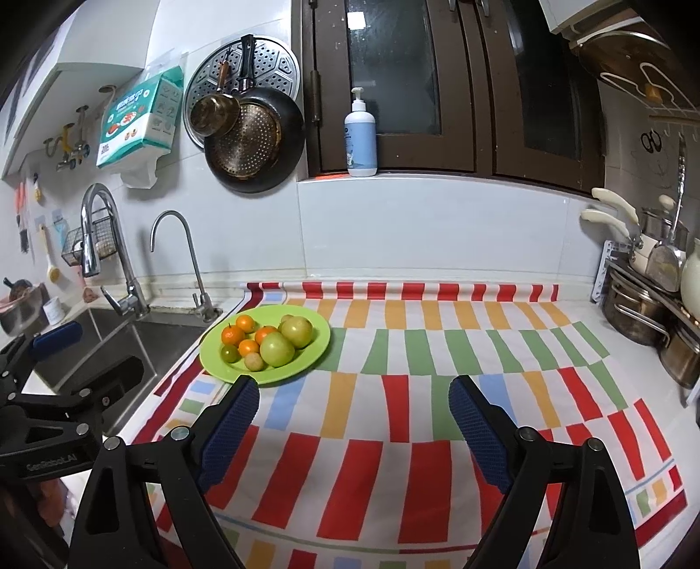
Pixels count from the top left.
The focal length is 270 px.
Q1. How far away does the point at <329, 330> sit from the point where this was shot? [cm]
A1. 43.2 centimeters

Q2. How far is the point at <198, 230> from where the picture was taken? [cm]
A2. 56.0 centimeters

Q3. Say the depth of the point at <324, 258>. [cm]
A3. 56.1 centimeters

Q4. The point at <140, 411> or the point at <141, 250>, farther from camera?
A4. The point at <141, 250>

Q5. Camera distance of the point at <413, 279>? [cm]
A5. 54.4 centimeters

